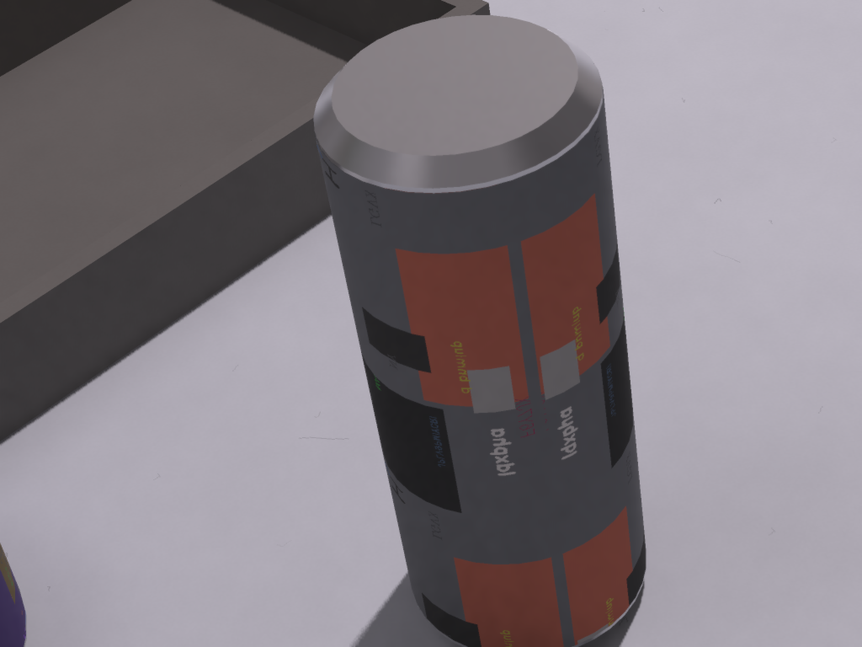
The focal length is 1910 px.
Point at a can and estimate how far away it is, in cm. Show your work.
Position in the image: (491, 323)
Edges: (359, 345), (623, 321)
Apparent size = √((623 - 359)² + (345 - 321)²) = 265 px
Physical size ≈ 5.2 cm
Depth = focal length × physical size / apparent size = 1910 × 5.2 / 265 = 37.5 cm
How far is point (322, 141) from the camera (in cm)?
34.2
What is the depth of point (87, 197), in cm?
56.3
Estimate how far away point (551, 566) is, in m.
0.390
